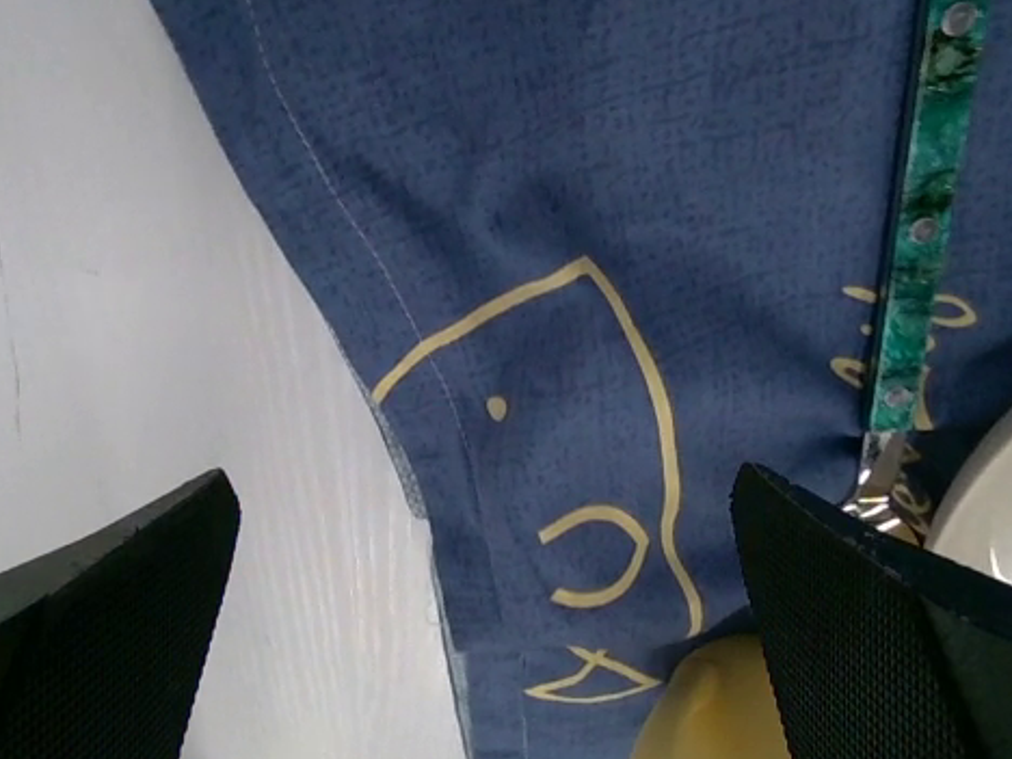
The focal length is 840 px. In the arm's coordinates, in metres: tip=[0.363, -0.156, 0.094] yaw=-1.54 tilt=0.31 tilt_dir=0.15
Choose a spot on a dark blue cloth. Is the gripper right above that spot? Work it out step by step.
Dark blue cloth: at (597, 78)
Going straight down, the gripper lands at: (492, 291)
Gap right in the image ≈ 0.023 m
Gap up in the image ≈ 0.052 m
Image right, in the arm's axes = (cos(yaw), sin(yaw)) = (cos(-1.54), sin(-1.54)) = (0.031, -1.000)
Image up, in the arm's axes = (-sin(yaw), cos(yaw)) = (1.000, 0.031)
Move = gap right × image right + gap up × image up = 0.023 × (0.031, -1.000) + 0.052 × (1.000, 0.031) = (0.053, -0.021) m
New position = tip + move = (0.363, -0.156) + (0.053, -0.021) = (0.416, -0.177) m
Distance to move = √(0.053² + (-0.021)²) = 0.057 m
Lined up (within 0.02 m)? 0.057 ≥ 0.02, so no
